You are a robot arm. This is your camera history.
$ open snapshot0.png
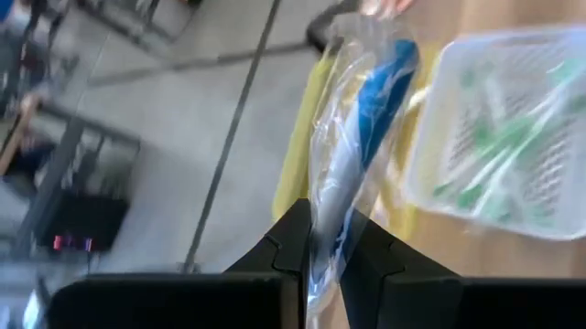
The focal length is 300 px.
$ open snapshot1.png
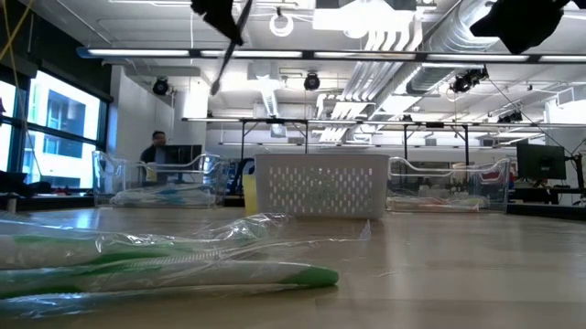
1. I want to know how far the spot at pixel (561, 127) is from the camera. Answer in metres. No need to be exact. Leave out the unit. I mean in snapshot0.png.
0.3
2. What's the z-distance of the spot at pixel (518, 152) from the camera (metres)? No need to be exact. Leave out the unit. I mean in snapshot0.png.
0.3
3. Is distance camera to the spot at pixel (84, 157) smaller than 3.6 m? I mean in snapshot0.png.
Yes.
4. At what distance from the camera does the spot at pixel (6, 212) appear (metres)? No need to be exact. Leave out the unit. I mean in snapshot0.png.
2.5
